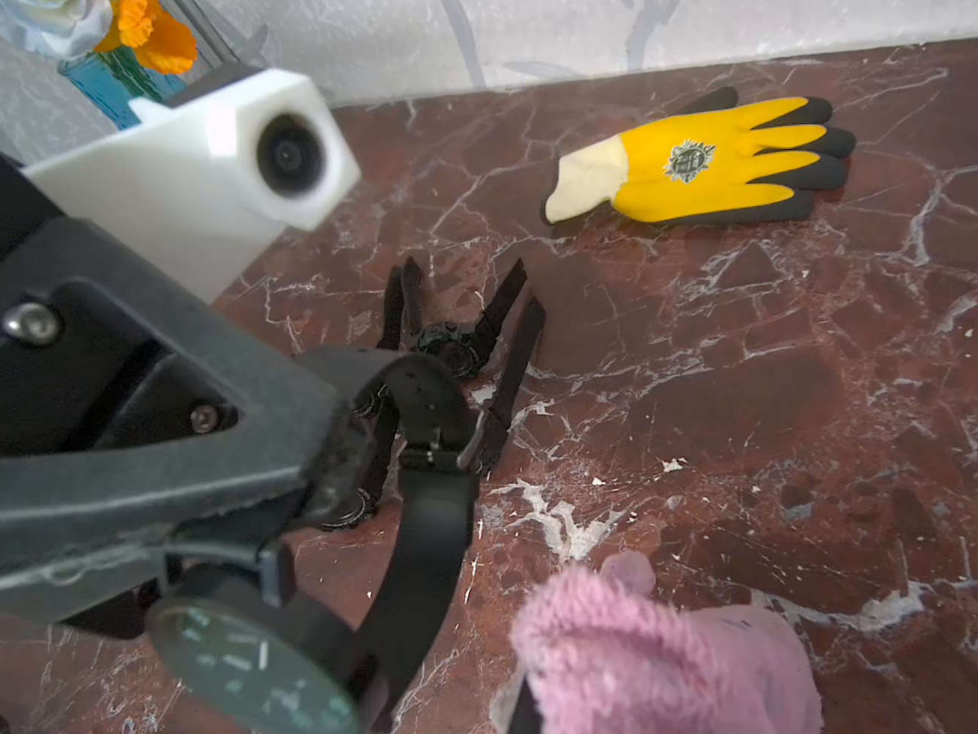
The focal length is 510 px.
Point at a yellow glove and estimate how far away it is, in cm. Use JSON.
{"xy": [737, 163], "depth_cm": 39.9}
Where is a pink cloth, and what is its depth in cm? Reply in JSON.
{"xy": [678, 700], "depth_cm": 7.6}
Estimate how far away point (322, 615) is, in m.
0.08
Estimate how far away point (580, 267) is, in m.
0.43
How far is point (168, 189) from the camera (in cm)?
13.5
